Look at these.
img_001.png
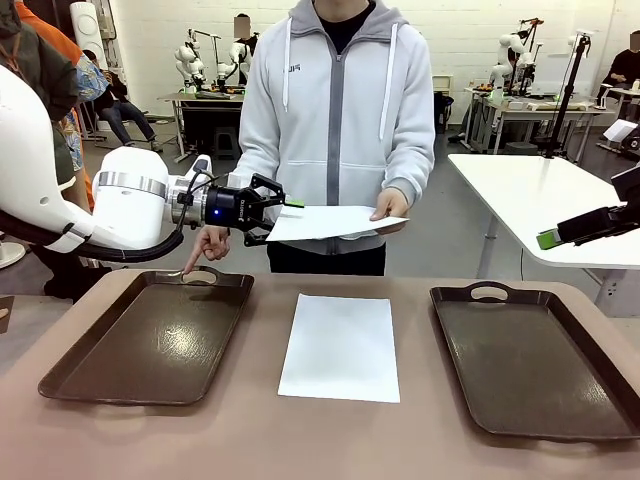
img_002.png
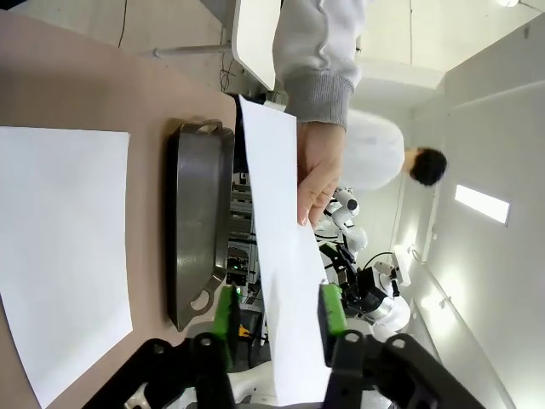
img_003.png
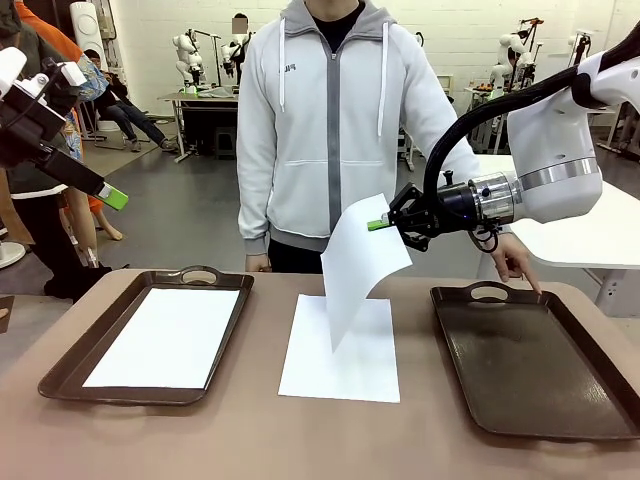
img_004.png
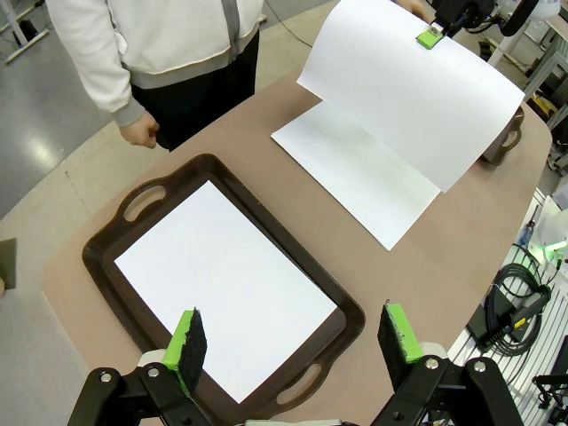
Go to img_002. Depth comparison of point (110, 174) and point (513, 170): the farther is point (513, 170).
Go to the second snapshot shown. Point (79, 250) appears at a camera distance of 30 cm.
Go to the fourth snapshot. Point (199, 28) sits 51 cm from the camera.
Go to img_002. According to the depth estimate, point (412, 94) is 390 cm from the camera.
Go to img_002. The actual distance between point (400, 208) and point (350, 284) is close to 486 cm.
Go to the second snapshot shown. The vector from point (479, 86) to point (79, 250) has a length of 335 cm.
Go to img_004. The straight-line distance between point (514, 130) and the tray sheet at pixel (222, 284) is 77 cm.
